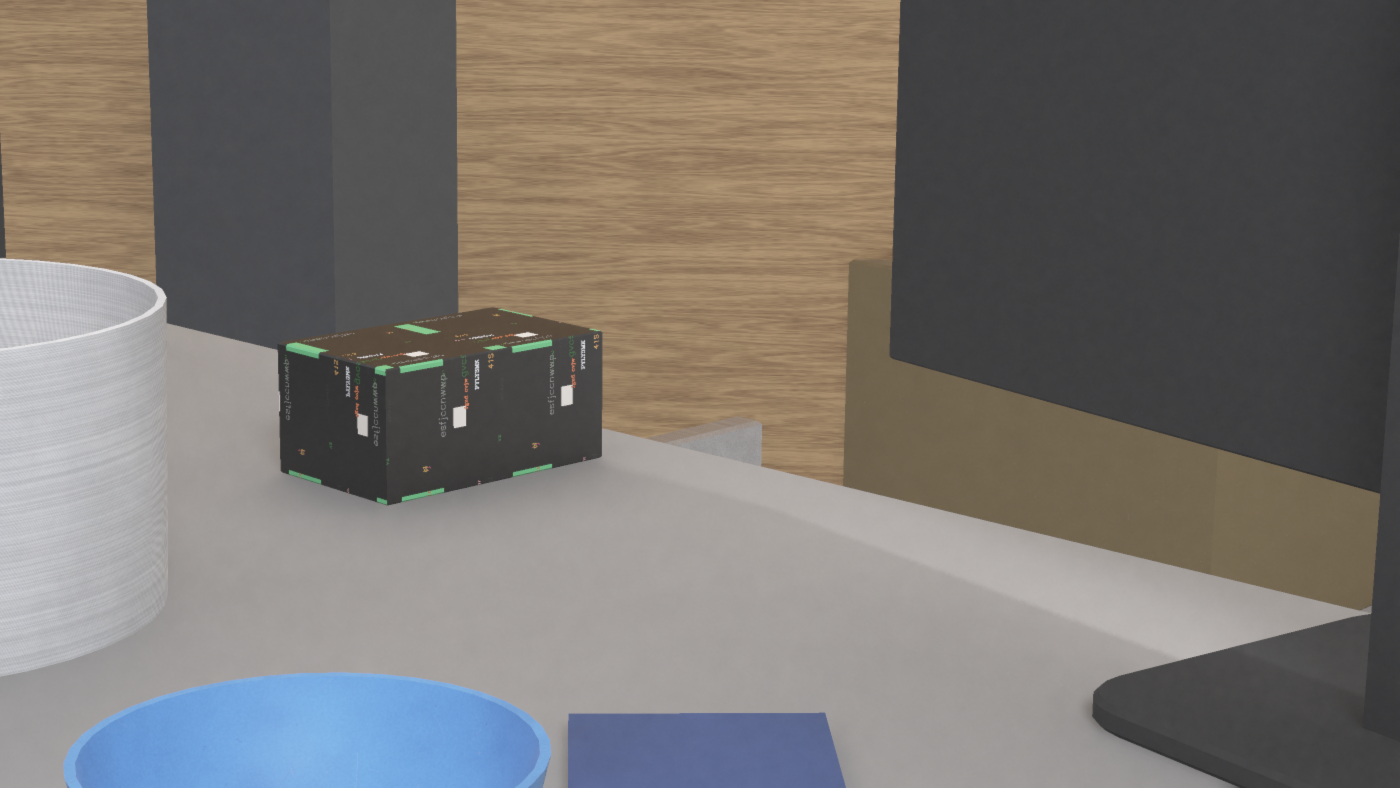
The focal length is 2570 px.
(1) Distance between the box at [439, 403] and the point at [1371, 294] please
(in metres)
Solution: 0.44 m
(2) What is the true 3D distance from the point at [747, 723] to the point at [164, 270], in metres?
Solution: 2.10 m
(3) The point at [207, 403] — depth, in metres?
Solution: 1.29 m
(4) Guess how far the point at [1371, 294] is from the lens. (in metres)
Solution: 0.84 m
